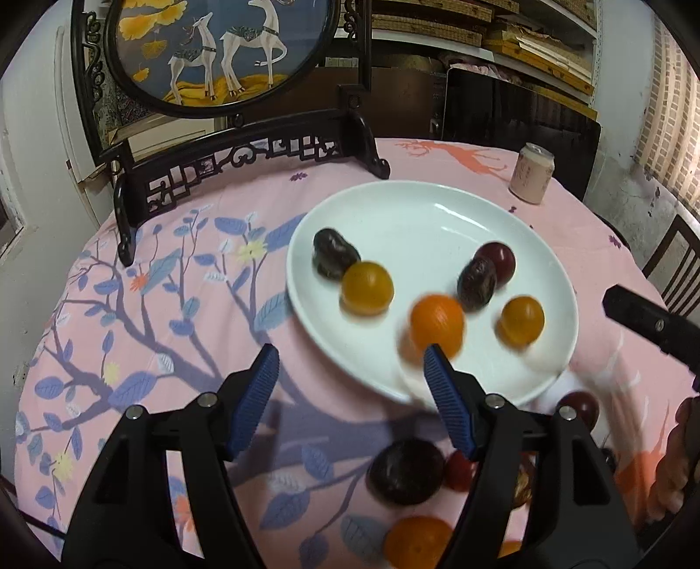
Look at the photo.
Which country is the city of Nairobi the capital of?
Nairobi is the capital of Kenya.
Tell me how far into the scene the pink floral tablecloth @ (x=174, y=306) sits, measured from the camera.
20.6cm
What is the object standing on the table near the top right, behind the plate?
A drink can
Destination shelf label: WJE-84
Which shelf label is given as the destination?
The destination shelf label is WJE-84.
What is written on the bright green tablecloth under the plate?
The tablecloth is pink rather than green, and it is decorated with branches, leaves and flowers.
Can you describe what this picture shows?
A gripper reaches over a table with a pink patterned cloth, where round orange, yellow and dark fruit-like items lie on and around a white plate, with a can and a decorated black-framed panel behind.
